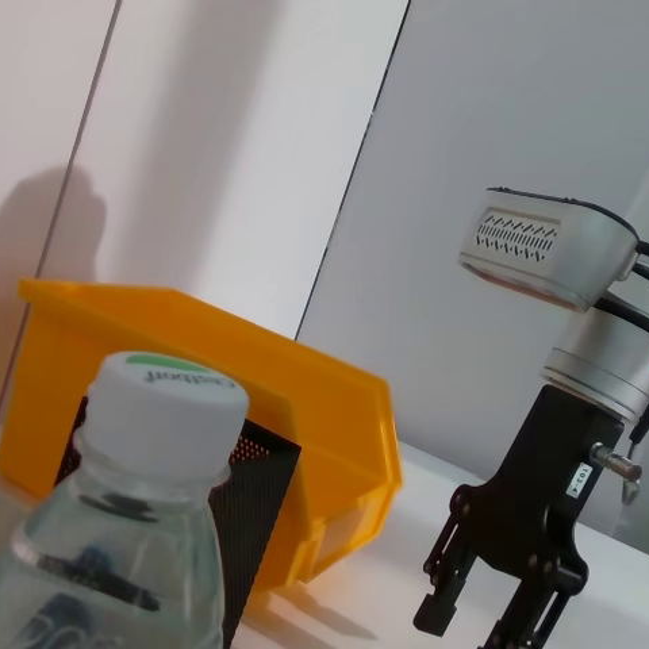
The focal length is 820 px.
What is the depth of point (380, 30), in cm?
86.4
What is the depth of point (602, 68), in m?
0.852
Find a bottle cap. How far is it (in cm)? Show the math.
Location: (165, 415)
Endpoints: (88, 392), (237, 441)
Size in pixels = sqrt((237 - 88)^2 + (441 - 392)^2) = 157 px
Real size: about 3.2 cm
Depth = focal length * real size / size in pixels = 820 * 3.2 / 157 = 16.7 cm
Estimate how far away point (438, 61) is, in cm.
89.5
